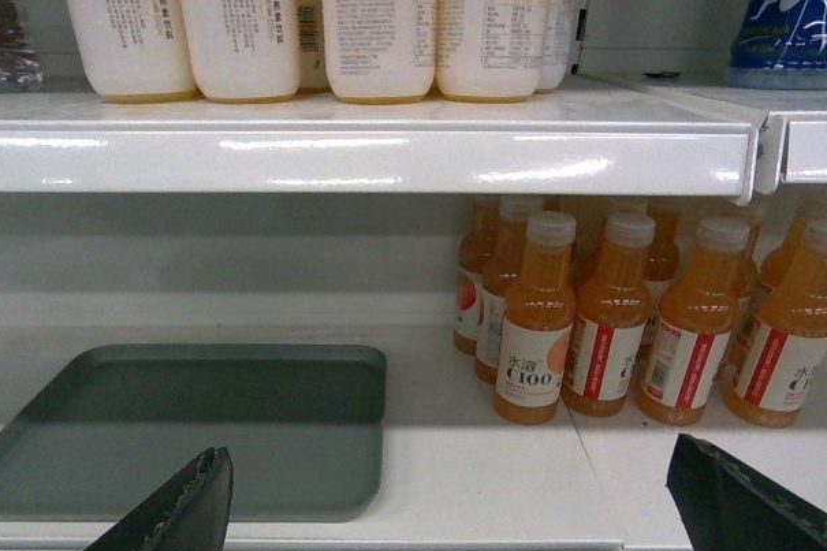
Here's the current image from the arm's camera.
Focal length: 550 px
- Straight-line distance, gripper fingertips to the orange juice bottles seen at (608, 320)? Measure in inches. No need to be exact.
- That's about 17in.
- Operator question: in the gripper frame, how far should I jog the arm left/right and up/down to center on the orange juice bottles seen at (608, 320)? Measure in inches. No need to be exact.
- Move 7in right and 6in down.
